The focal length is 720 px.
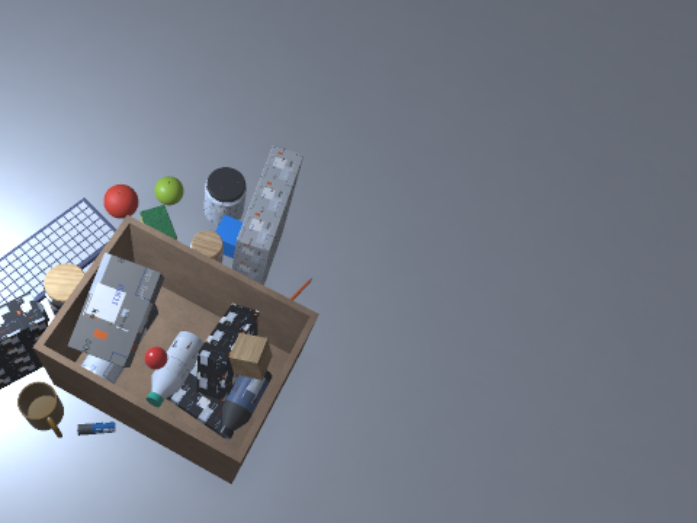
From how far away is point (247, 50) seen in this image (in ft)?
5.92

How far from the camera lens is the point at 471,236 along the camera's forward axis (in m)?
1.69

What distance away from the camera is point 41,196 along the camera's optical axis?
4.943 ft

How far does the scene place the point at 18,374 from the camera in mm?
1300

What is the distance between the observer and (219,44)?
179.5 cm

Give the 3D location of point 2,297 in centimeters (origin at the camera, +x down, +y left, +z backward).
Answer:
(7.1, 70.3, -137.5)

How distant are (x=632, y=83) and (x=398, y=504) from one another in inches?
50.58

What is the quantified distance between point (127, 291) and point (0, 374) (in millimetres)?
310

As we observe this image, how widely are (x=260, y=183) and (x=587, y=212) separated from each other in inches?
34.48

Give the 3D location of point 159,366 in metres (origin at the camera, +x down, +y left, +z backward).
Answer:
(0.193, 0.346, -1.273)

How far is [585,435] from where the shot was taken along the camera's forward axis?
153.5 cm

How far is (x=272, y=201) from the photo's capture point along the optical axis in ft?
4.16

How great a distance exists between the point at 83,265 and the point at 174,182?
0.874 feet

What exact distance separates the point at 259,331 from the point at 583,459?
698 mm

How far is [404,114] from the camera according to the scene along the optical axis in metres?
1.81

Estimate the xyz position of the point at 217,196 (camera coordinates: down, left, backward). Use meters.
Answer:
(-0.135, 0.273, -1.469)

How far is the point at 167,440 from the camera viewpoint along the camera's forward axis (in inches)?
49.98
